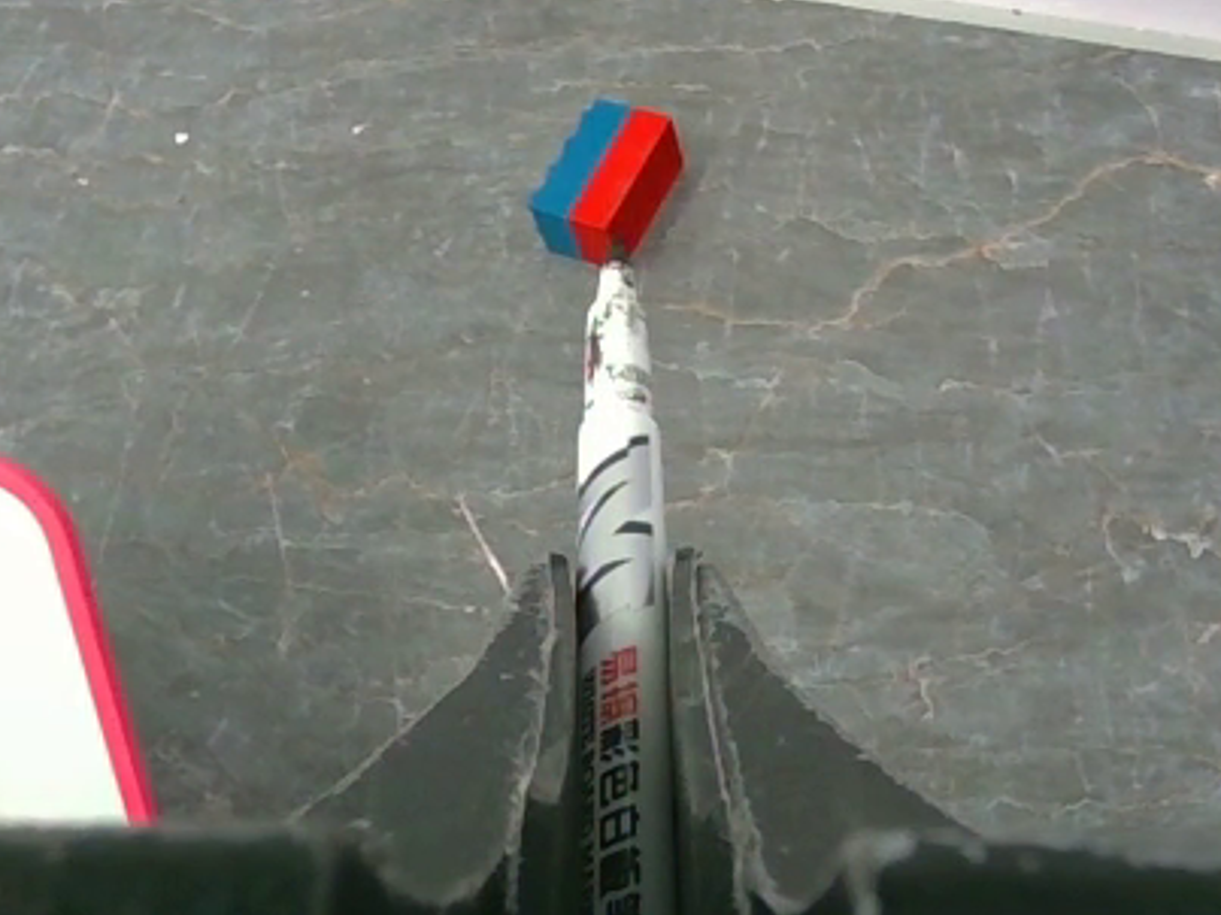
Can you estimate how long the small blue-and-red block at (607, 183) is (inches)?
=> 2.9 inches
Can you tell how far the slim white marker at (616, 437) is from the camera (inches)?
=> 6.1 inches
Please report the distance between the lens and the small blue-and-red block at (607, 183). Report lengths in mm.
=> 558 millimeters
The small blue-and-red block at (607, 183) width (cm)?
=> 4.8 centimeters
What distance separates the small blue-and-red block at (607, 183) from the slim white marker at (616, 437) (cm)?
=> 41.8 centimeters
